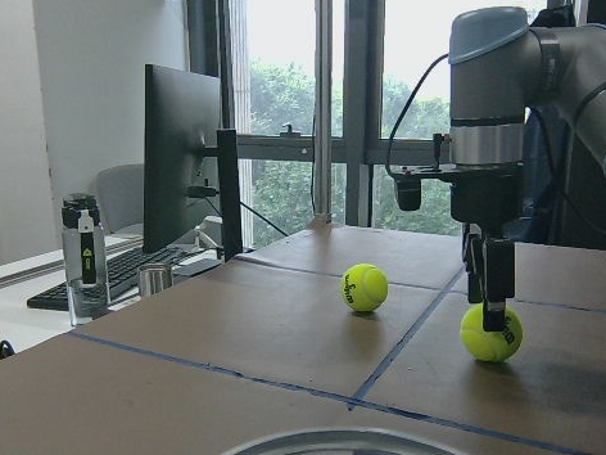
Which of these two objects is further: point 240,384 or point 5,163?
point 5,163

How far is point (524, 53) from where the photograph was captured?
22.39 inches

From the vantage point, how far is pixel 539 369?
659 mm

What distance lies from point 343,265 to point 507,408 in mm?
540

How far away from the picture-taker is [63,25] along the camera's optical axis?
2260 millimetres

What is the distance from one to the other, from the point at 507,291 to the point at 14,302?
3.180ft

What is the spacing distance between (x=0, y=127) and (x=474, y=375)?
7.151 ft

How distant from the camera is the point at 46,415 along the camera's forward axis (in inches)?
21.86

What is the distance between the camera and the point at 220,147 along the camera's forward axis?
123.2 cm

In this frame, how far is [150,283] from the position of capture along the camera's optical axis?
986mm

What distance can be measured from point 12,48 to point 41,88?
181mm

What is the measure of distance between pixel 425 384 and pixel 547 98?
31.2cm

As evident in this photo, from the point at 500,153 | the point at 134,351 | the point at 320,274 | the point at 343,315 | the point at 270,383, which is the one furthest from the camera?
the point at 320,274

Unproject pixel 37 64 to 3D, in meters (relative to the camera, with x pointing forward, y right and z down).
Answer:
(2.158, -0.947, -0.579)

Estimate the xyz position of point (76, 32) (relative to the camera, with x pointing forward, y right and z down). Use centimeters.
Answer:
(231.0, -86.3, -73.9)

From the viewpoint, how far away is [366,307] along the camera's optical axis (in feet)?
2.687

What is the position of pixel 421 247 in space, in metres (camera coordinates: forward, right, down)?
(1.223, 0.243, 0.041)

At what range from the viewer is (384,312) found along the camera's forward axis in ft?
2.756

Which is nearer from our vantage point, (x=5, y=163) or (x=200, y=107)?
(x=200, y=107)

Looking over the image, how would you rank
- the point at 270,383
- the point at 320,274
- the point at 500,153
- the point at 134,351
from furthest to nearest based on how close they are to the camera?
the point at 320,274
the point at 134,351
the point at 270,383
the point at 500,153

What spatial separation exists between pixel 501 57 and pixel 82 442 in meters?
0.515

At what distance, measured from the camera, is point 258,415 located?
559 mm

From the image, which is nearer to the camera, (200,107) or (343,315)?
(343,315)
